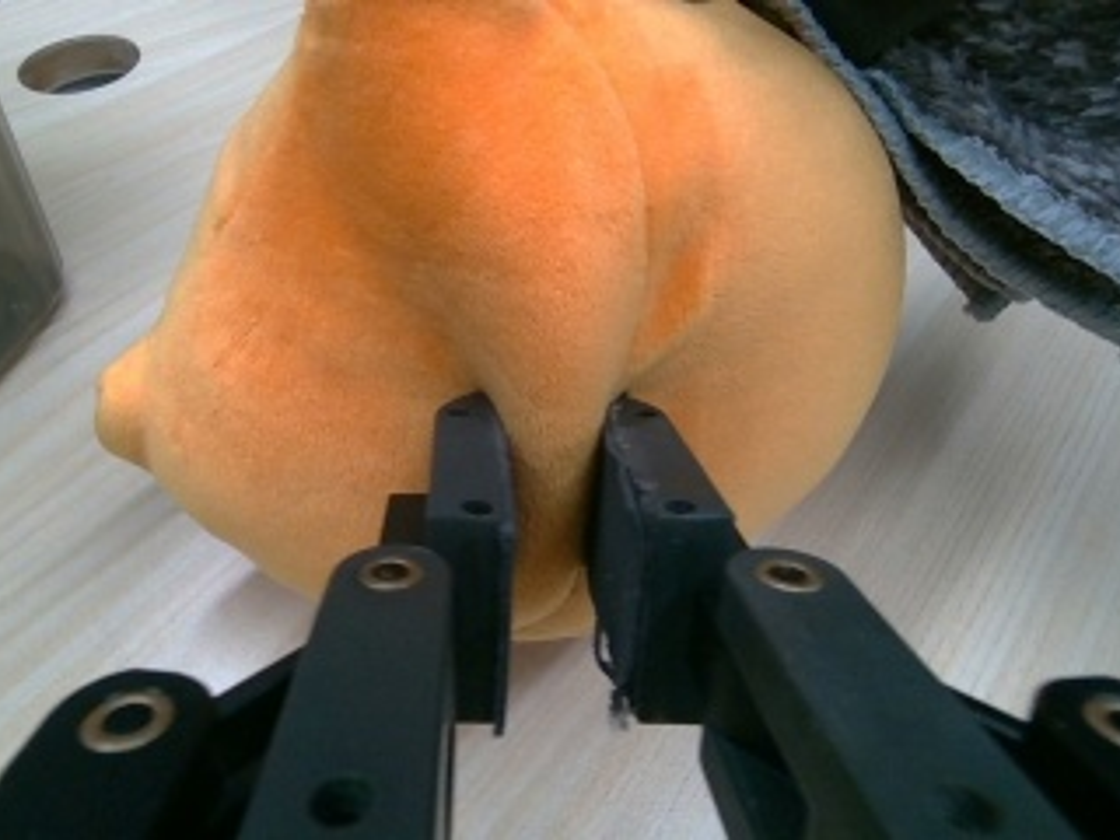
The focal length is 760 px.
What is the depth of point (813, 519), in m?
0.183
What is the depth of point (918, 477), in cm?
19.1
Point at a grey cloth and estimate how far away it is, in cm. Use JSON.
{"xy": [1044, 99], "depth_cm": 11.4}
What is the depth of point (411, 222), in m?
0.090
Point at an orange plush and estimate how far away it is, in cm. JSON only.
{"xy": [547, 211], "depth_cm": 8.8}
